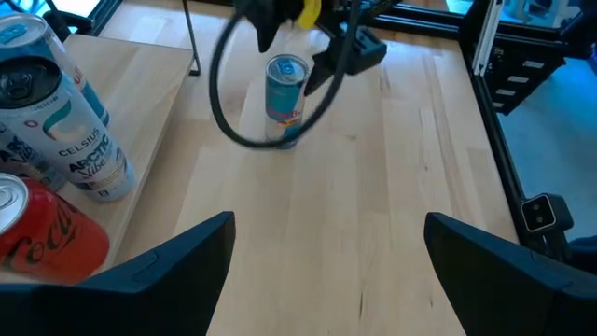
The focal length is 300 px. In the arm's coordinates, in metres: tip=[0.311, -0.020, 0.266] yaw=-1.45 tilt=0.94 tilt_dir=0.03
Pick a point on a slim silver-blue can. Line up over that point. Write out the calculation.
Slim silver-blue can: at (286, 69)
Going straight down, the gripper lands at: (282, 321)
Gap right in the picture ≈ -0.011 m
Gap up in the picture ≈ 0.254 m
Picture right, in the arm's axes = (cos(yaw), sin(yaw)) = (cos(-1.45), sin(-1.45)) = (0.121, -0.993)
Picture up, in the arm's axes = (-sin(yaw), cos(yaw)) = (0.993, 0.121)
Move = gap right * picture right + gap up * picture up = -0.011 * (0.121, -0.993) + 0.254 * (0.993, 0.121) = (0.251, 0.042) m
Goal = tip + move = (0.311, -0.020) + (0.251, 0.042) = (0.562, 0.022) m
Length of the move = sqrt(0.251^2 + 0.042^2) = 0.254 m
Lined up already (within 0.02 m)? 0.254 >= 0.02, so no
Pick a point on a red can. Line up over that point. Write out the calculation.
Red can: at (54, 243)
Going straight down, the gripper lands at: (282, 321)
Gap right in the picture ≈ -0.189 m
Gap up in the picture ≈ 0.038 m
Picture right, in the arm's axes = (cos(yaw), sin(yaw)) = (cos(-1.45), sin(-1.45)) = (0.121, -0.993)
Picture up, in the arm's axes = (-sin(yaw), cos(yaw)) = (0.993, 0.121)
Move = gap right * picture right + gap up * picture up = -0.189 * (0.121, -0.993) + 0.038 * (0.993, 0.121) = (0.015, 0.192) m
Goal = tip + move = (0.311, -0.020) + (0.015, 0.192) = (0.326, 0.172) m
Length of the move = sqrt(0.015^2 + 0.192^2) = 0.193 m
Lined up already (within 0.02 m)? 0.193 >= 0.02, so no
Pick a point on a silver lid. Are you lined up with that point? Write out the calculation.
Silver lid: at (13, 188)
Going straight down, the gripper lands at: (282, 321)
Gap right in the picture ≈ -0.207 m
Gap up in the picture ≈ 0.064 m
Picture right, in the arm's axes = (cos(yaw), sin(yaw)) = (cos(-1.45), sin(-1.45)) = (0.121, -0.993)
Picture up, in the arm's axes = (-sin(yaw), cos(yaw)) = (0.993, 0.121)
Move = gap right * picture right + gap up * picture up = -0.207 * (0.121, -0.993) + 0.064 * (0.993, 0.121) = (0.039, 0.213) m
Goal = tip + move = (0.311, -0.020) + (0.039, 0.213) = (0.350, 0.193) m
Length of the move = sqrt(0.039^2 + 0.213^2) = 0.217 m
Lined up (within 0.02 m)? 0.217 >= 0.02, so no
